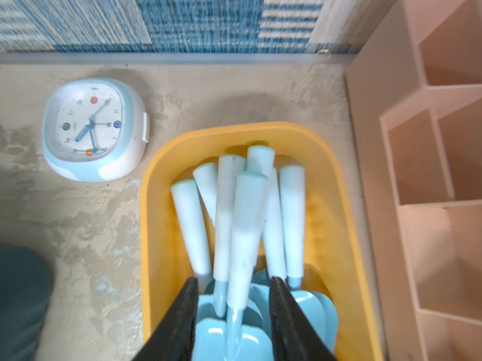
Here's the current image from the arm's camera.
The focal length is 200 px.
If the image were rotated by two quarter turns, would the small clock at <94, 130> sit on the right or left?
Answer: Right
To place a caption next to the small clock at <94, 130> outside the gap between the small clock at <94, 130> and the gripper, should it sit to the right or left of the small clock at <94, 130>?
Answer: Left
